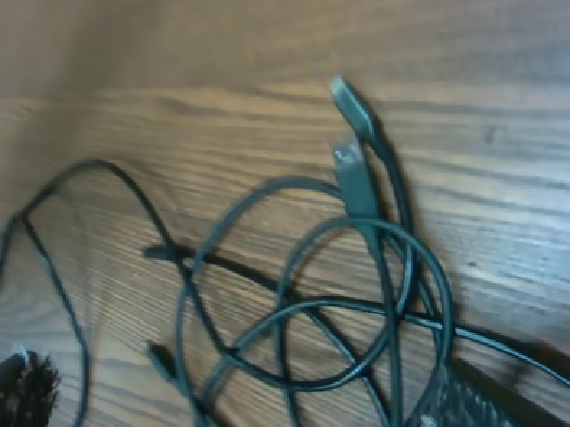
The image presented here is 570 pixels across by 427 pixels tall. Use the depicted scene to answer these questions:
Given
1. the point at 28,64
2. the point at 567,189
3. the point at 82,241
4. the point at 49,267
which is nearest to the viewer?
the point at 567,189

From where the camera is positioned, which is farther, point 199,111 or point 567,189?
point 199,111

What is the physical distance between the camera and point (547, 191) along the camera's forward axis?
16.6 cm

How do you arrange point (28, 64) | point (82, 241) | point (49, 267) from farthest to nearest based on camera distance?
point (28, 64) > point (49, 267) > point (82, 241)

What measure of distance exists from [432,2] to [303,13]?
63 millimetres

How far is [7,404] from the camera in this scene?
0.245ft

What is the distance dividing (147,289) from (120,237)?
0.044 meters

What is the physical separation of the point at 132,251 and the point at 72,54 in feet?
0.581

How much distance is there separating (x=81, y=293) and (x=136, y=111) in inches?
5.32

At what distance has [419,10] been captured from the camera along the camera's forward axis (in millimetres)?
196

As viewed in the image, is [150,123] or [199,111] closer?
[199,111]

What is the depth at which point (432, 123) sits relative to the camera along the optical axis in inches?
7.48

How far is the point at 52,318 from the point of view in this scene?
0.346m

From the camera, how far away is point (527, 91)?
172 mm

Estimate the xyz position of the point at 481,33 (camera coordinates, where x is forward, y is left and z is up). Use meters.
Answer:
(0.182, -0.074, 0.068)

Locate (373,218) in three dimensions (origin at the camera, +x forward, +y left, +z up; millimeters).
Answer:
(187, -34, -2)

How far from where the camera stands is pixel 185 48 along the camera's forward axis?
0.913ft

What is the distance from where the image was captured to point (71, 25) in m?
0.360

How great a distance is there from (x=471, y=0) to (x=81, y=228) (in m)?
0.279

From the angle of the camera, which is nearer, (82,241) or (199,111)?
(199,111)

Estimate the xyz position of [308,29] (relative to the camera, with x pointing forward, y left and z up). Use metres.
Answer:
(0.228, -0.011, 0.089)

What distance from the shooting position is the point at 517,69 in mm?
174

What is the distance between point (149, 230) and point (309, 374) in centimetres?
13.5
